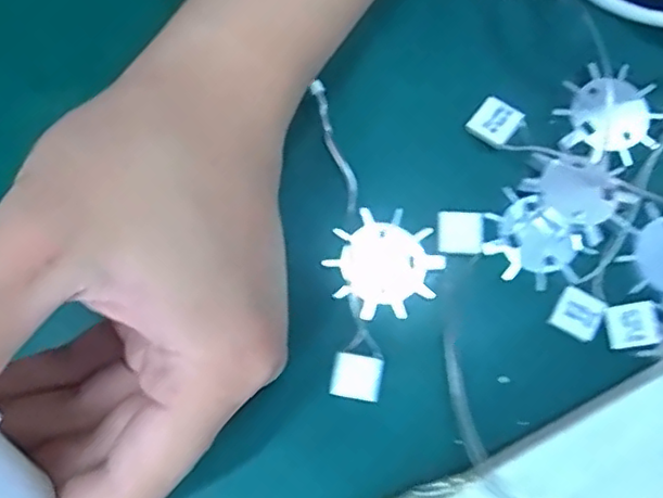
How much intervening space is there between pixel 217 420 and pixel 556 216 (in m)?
0.143

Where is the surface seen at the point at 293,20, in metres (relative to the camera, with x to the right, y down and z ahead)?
(-0.012, -0.071, 0.210)

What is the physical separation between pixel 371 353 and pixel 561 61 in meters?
0.138

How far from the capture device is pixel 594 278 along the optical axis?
24.0 centimetres

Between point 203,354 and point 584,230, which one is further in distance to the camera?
point 584,230

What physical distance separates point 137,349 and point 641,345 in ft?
0.571

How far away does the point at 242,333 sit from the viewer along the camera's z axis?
173 millimetres

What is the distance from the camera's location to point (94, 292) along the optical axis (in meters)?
0.174

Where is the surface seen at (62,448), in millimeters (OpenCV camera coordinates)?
(-77, 58, 193)

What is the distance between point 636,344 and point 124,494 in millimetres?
178

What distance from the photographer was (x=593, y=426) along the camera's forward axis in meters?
0.212

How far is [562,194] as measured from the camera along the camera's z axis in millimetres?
240

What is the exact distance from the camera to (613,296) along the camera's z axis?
0.237 meters

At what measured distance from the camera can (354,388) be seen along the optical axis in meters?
0.232

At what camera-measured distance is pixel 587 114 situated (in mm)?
250

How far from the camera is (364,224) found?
0.803ft

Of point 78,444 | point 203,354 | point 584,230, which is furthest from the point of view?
point 584,230

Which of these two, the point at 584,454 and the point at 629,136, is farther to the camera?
the point at 629,136

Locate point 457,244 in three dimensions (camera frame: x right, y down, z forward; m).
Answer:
(0.047, -0.002, 0.243)

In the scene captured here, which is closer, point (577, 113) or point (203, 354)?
point (203, 354)

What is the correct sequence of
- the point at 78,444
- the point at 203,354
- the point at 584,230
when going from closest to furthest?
the point at 203,354 → the point at 78,444 → the point at 584,230

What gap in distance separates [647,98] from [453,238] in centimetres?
9.5
